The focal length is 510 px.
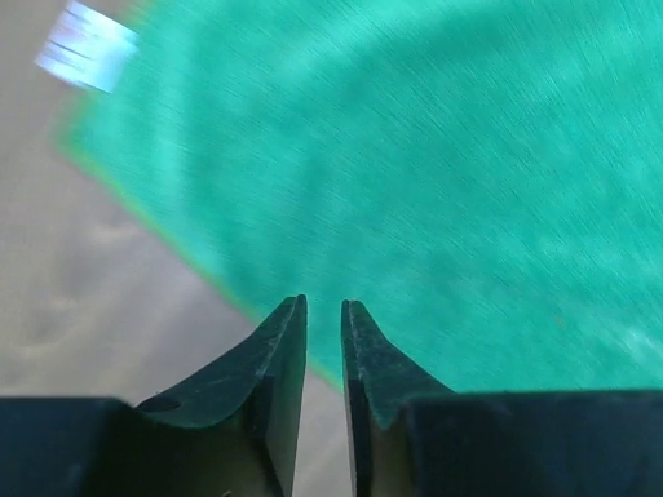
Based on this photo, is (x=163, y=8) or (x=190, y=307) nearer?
(x=163, y=8)

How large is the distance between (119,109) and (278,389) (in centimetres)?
14.1

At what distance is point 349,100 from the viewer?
184mm

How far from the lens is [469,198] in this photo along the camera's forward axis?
0.624ft

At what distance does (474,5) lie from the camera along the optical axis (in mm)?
177

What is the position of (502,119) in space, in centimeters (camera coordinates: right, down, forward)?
(6.3, -4.7, 18.4)

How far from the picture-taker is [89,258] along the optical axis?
0.657ft

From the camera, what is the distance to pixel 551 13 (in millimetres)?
176

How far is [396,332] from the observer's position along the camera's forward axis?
0.202 meters

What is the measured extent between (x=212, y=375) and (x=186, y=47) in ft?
0.446

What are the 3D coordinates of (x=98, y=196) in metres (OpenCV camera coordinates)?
(-0.089, -0.020, 0.195)

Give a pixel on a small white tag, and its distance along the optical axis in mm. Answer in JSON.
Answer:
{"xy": [88, 47], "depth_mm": 184}

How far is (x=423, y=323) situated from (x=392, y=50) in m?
0.104

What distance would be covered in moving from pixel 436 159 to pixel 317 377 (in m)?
0.100

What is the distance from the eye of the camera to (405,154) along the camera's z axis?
18.8 centimetres

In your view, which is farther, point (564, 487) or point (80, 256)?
point (80, 256)

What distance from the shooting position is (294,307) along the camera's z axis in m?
0.133

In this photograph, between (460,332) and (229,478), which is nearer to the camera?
(229,478)
